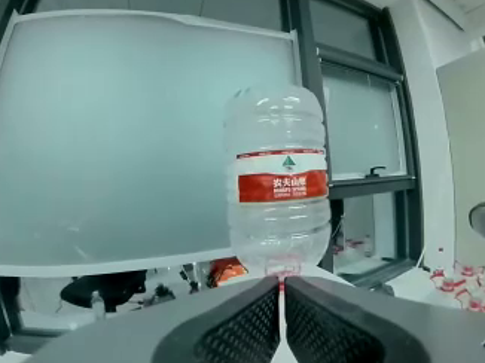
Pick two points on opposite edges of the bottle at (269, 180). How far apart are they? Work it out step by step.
Real size ≈ 19.7 cm
Endpoints: (230, 182), (326, 179)
Size in the image = √((326 − 230)² + (182 − 179)²) = 96 px
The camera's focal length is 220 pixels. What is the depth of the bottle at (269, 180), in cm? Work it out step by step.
Distance from the camera = focal length × real size ÷ size in the image = 220 × 19.7 ÷ 96 = 45.1 cm
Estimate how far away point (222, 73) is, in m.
1.020
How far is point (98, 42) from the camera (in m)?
0.769
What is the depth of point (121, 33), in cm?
81.4
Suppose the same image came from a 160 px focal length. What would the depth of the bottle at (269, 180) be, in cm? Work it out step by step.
Distance from the camera = focal length × real size ÷ size in the image = 160 × 19.7 ÷ 96 = 32.8 cm
